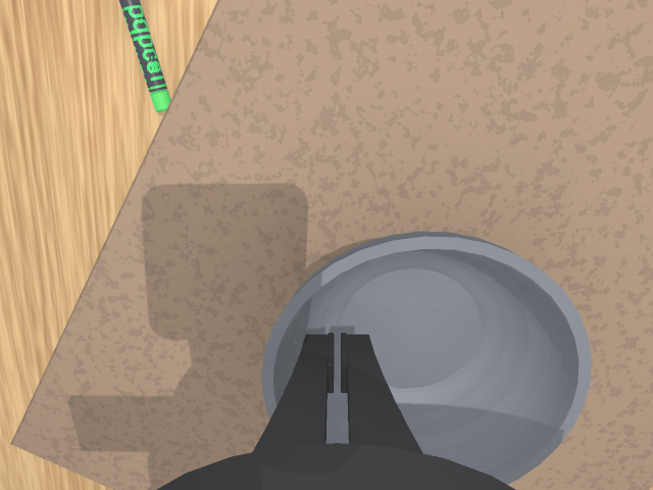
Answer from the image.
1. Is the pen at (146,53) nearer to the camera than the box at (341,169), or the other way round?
box
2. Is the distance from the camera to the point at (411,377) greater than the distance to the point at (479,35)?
Yes.
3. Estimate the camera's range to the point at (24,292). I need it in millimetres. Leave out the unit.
251
